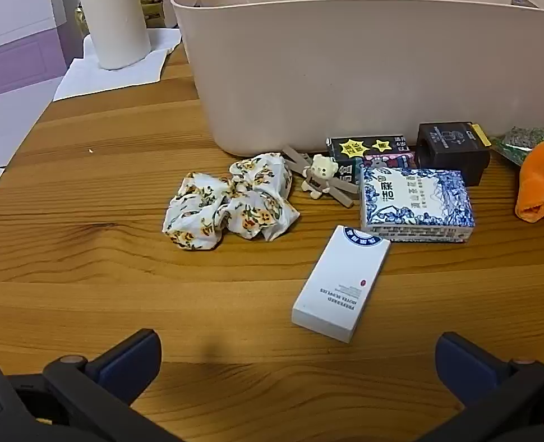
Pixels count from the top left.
Question: I want to know how far the bear clip at (320, 175) is from the camera. Report lengths in centimetres.
Answer: About 25.7 cm.

Question: please estimate depth for the point at (406, 402)
Report lengths in centimetres.
Answer: 17.4 cm, roughly.

Question: Let me know the depth of the floral scrunchie at (232, 202). Report lengths in centimetres.
Answer: I'd say 23.1 cm.

Question: Depth to the beige bin at (383, 54), please. Report lengths in centimetres.
Answer: The beige bin at (383, 54) sits about 22.2 cm away.

Question: Looking at this photo, what's the depth of the white box at (341, 284), in centimetres?
Answer: The white box at (341, 284) sits about 20.4 cm away.

